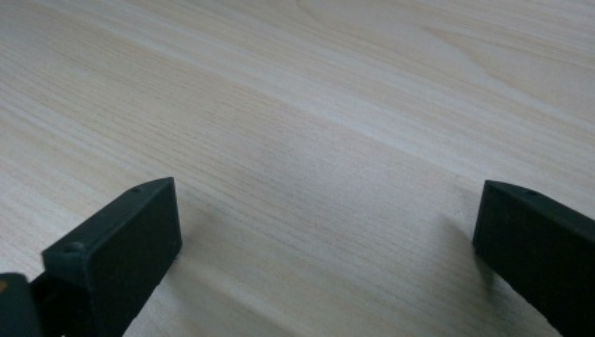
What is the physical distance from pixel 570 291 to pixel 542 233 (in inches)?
0.52

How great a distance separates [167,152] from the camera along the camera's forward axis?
0.15 metres

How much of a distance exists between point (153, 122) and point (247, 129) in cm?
4.9

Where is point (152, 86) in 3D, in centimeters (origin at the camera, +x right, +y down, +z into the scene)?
(-8.1, -4.6, 17.0)

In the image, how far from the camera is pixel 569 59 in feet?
0.60

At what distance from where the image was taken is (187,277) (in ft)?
0.36

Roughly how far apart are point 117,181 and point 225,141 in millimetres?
53

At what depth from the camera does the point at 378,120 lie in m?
0.16

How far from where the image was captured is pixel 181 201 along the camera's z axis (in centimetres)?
13.7

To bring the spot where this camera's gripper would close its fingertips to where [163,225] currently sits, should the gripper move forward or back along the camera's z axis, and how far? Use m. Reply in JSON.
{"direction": "back", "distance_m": 0.026}

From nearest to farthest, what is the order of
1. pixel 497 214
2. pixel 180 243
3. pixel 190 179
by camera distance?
1. pixel 497 214
2. pixel 180 243
3. pixel 190 179

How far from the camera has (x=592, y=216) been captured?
0.13 metres

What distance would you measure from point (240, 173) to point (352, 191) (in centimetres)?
5.3

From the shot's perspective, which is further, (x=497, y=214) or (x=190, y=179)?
(x=190, y=179)

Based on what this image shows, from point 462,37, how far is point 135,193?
0.668ft

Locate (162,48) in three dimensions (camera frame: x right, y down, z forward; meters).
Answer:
(-0.082, -0.073, 0.185)

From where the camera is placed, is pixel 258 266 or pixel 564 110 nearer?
pixel 258 266

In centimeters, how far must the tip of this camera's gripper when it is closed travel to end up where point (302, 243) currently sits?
3.0

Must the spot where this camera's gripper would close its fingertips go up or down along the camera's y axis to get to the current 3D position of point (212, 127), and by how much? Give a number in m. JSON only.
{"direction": "up", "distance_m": 0.028}

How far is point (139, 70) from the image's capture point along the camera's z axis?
0.18 m

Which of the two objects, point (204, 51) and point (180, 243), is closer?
point (180, 243)

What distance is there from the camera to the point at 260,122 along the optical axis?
6.22 inches

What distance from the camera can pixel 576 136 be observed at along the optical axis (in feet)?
0.51

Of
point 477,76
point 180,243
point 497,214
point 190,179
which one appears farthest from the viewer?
point 477,76

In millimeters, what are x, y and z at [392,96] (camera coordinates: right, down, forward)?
(52, -39, 167)

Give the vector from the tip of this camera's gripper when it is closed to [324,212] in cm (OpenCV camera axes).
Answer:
(0.3, 1.3, 2.2)

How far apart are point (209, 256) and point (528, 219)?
109mm
